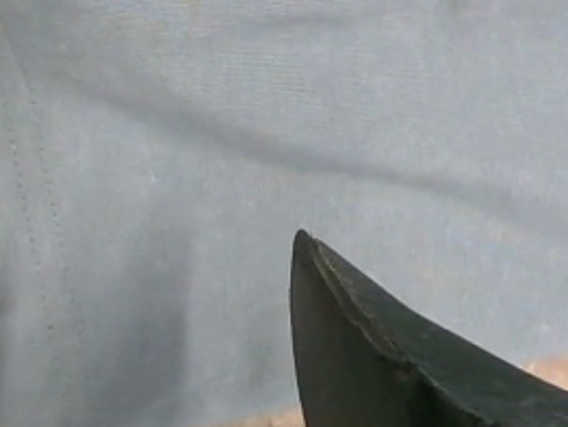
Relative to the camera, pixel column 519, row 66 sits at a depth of 8.4 in.
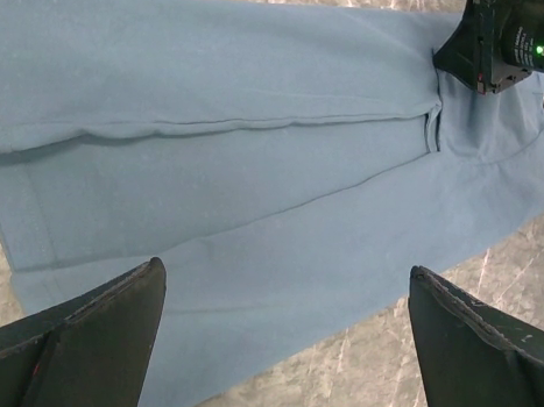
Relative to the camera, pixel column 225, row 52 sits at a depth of 14.3 in.
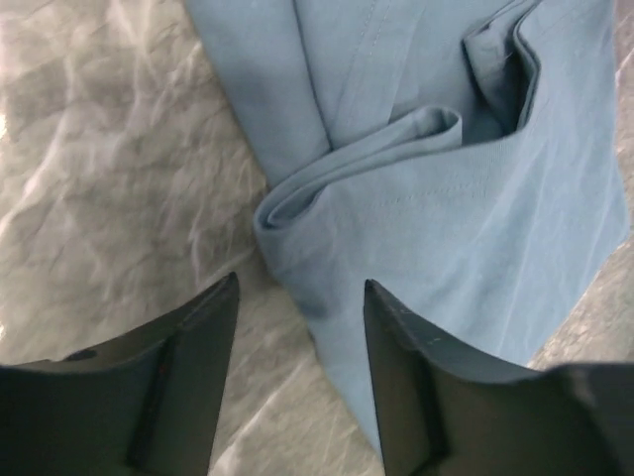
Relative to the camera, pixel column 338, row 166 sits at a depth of 6.6 in.
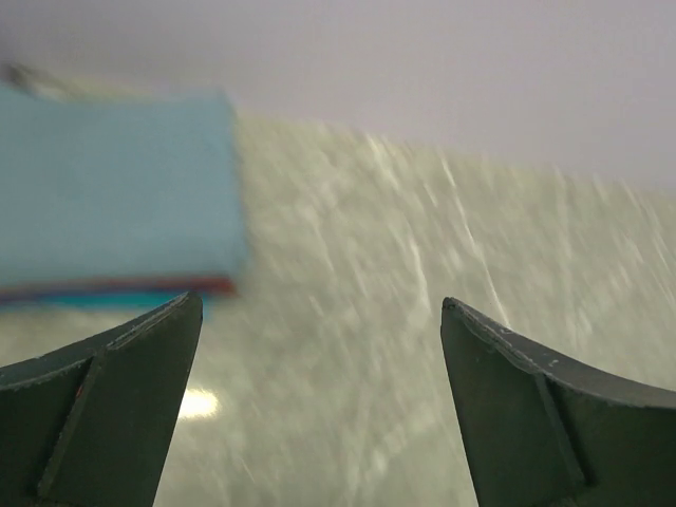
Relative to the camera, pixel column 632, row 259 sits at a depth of 27.4 in.
